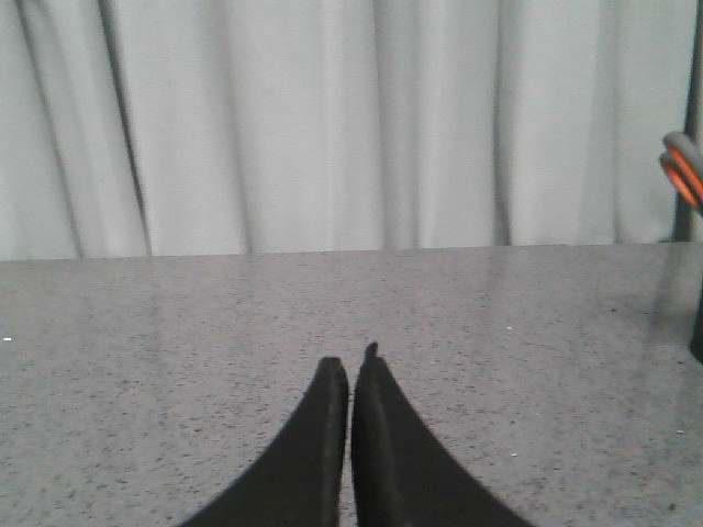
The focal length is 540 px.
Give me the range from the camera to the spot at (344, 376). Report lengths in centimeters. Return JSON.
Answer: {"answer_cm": 10}
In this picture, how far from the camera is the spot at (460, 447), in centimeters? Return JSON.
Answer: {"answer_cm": 31}
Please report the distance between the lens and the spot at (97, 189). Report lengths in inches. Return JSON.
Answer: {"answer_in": 22}
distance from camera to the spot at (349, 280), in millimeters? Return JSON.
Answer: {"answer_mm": 536}
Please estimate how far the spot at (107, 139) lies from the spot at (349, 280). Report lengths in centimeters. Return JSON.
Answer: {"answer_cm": 28}
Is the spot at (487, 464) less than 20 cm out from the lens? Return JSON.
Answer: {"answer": false}
